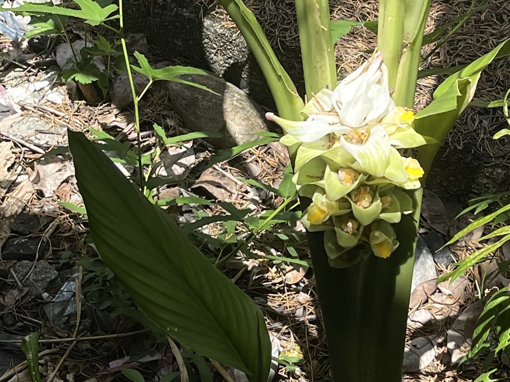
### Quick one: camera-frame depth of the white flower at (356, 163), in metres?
0.875 metres

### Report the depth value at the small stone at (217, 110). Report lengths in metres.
1.496 metres

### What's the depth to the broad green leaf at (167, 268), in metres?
0.939 metres

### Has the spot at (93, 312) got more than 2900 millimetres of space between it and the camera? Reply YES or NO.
NO

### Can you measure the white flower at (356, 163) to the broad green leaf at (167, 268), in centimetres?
17.2 centimetres

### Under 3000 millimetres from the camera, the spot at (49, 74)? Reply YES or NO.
YES

